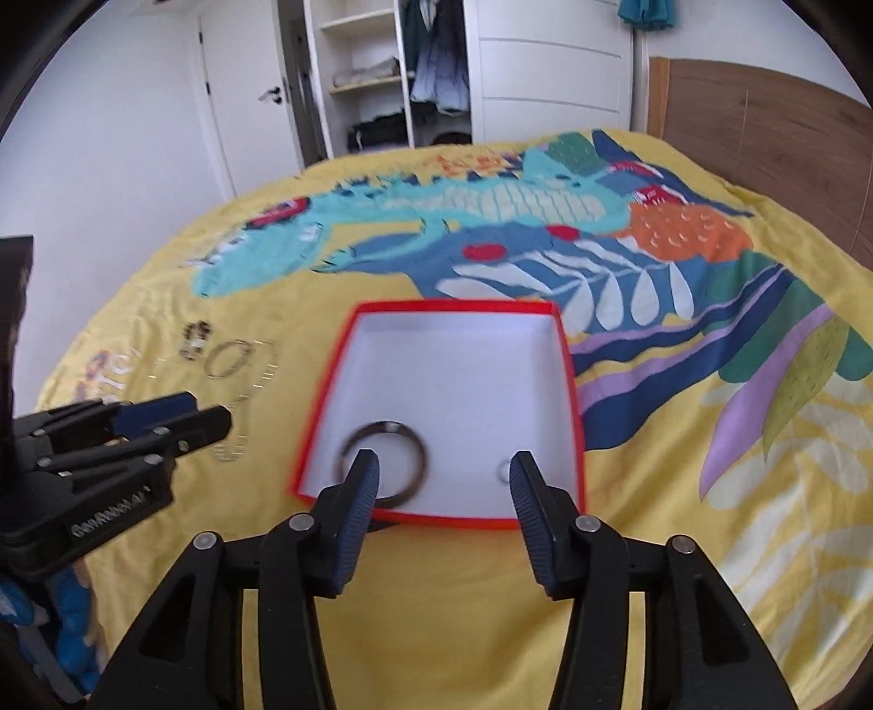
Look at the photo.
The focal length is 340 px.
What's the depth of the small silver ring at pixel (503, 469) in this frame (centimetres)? 24.8 centimetres
